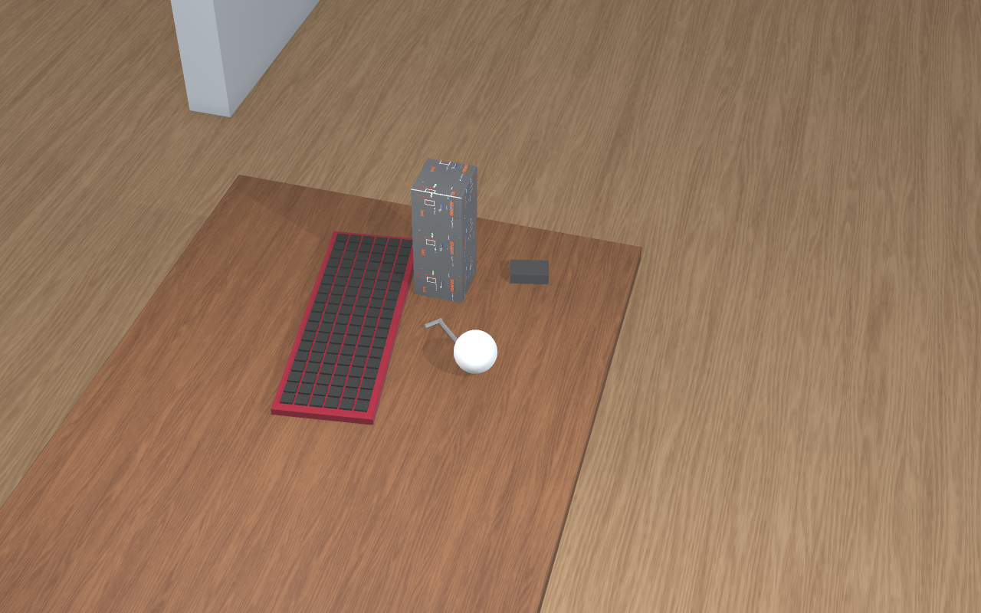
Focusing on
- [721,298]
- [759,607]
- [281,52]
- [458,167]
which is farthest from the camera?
[281,52]

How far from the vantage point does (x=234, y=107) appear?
3174 mm

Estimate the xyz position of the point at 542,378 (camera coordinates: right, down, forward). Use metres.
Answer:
(0.067, 0.093, 1.635)

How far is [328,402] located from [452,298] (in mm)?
259

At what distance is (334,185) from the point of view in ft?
9.717

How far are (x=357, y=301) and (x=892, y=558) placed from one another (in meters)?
1.092

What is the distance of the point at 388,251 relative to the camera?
179.4 centimetres

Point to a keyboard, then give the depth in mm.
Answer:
[348,330], 1671 mm

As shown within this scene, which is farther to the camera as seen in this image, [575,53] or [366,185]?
[575,53]

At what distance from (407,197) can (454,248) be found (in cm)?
127.4

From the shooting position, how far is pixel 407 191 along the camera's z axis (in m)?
2.946

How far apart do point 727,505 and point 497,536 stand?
928 mm

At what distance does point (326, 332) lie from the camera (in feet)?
5.478

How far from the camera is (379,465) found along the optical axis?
152.1cm

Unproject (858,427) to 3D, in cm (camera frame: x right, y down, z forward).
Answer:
(70.7, 23.2, 241.2)

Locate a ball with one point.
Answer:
[475,352]

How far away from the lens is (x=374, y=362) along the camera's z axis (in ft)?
5.339

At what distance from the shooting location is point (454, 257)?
168.7cm

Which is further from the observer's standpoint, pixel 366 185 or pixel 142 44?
pixel 142 44
